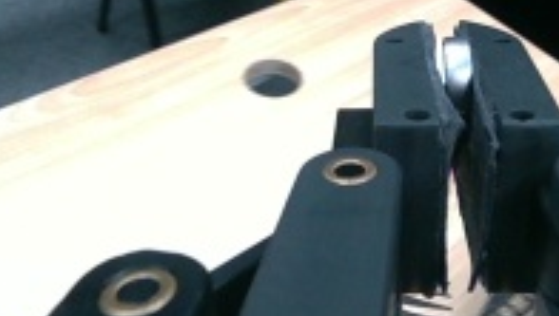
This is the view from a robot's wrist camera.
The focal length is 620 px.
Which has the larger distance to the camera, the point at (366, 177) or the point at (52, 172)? The point at (52, 172)
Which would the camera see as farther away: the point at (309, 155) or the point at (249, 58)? The point at (249, 58)
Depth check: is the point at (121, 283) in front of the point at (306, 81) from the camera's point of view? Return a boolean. True
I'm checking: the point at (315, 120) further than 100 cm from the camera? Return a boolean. False
